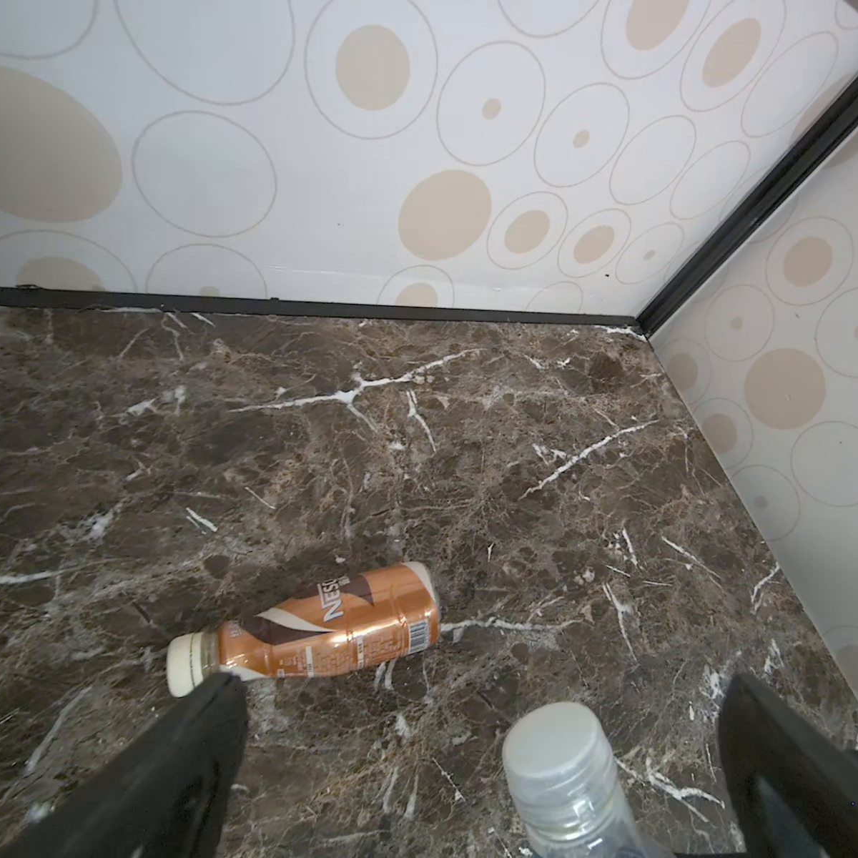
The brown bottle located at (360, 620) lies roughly 23.6 centimeters from the fingertips.
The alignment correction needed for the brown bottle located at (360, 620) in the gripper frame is 7.5 centimeters to the left and 15.3 centimeters down.
